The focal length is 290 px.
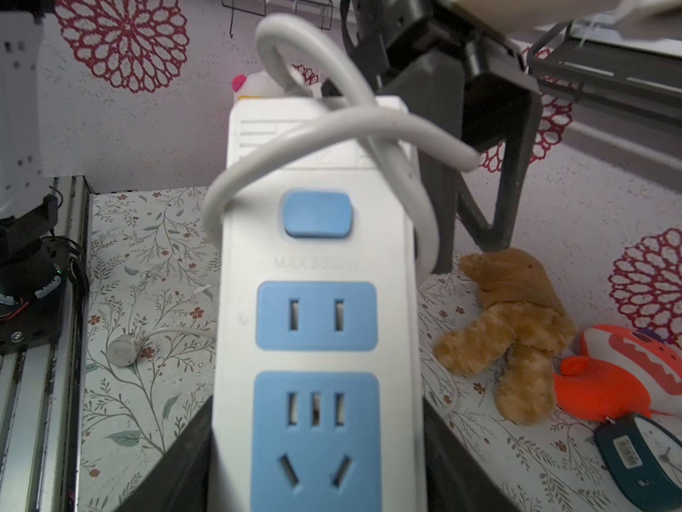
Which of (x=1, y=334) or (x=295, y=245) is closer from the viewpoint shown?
(x=295, y=245)

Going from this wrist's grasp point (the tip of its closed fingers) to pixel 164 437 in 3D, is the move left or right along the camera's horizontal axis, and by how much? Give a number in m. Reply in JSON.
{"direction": "left", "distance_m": 0.184}

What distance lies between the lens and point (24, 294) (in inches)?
13.24

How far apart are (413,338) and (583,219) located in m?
0.623

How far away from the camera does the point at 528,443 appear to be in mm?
401

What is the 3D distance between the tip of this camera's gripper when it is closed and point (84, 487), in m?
0.320

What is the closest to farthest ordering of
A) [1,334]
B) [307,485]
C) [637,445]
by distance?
1. [307,485]
2. [1,334]
3. [637,445]

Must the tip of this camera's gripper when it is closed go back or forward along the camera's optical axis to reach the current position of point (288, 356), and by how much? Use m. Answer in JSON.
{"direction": "back", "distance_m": 0.021}

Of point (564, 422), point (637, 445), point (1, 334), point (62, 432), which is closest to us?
point (62, 432)

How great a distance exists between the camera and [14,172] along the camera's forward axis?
0.787 ft

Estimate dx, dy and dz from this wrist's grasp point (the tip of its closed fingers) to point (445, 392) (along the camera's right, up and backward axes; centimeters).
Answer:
(15.4, -13.2, -33.0)

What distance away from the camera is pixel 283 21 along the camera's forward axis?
69 millimetres

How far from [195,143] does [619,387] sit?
87.8cm

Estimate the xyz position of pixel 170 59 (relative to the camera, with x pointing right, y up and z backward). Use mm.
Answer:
(-349, 374, -549)

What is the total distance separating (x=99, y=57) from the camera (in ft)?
1.613

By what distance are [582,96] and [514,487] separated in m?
0.486

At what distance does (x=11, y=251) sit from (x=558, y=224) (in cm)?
82.3

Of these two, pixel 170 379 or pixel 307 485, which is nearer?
pixel 307 485

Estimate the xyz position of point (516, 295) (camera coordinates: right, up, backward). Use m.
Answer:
(0.268, -0.056, -0.467)

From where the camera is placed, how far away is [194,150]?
671 millimetres

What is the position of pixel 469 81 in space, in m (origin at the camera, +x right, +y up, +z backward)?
(0.056, 0.072, -0.130)

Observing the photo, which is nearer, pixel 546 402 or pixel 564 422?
pixel 546 402

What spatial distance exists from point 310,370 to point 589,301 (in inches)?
26.24

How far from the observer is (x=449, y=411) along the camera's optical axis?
40.7 cm

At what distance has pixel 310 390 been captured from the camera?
0.242 feet

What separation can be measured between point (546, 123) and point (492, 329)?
1.243ft

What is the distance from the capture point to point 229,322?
0.245ft
